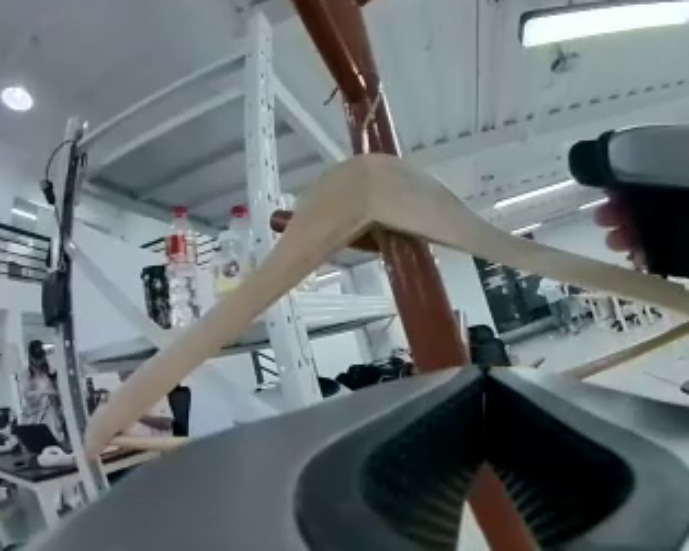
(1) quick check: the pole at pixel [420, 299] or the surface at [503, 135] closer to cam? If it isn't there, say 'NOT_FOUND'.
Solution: pole at pixel [420, 299]
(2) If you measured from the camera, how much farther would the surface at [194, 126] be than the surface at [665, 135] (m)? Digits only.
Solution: 0.63
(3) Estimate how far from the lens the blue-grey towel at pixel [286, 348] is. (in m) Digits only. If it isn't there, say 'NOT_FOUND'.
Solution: NOT_FOUND
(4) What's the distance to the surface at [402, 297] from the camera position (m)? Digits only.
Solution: 0.20
